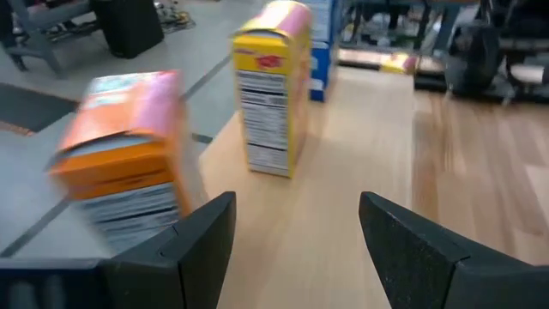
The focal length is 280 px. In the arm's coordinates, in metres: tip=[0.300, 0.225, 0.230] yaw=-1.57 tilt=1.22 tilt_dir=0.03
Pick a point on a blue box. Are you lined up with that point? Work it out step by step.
Blue box: pixel (330, 31)
Where the gripper would land if lowered straight down: (306, 304)
Error right in the picture ≈ 0.045 m
Error up in the picture ≈ 0.226 m
Picture right, in the arm's axes = (cos(yaw), sin(yaw)) = (cos(-1.57), sin(-1.57)) = (0.001, -1.000)
Picture up, in the arm's axes = (-sin(yaw), cos(yaw)) = (1.000, 0.001)
Move = error right * picture right + error up * picture up = 0.045 * (0.001, -1.000) + 0.226 * (1.000, 0.001) = (0.226, -0.045) m
Target = tip + move = (0.300, 0.225) + (0.226, -0.045) = (0.526, 0.180) m
Distance to move = sqrt(0.226^2 + (-0.045)^2) = 0.230 m
Lined up (within 0.02 m)? 0.230 >= 0.02, so no
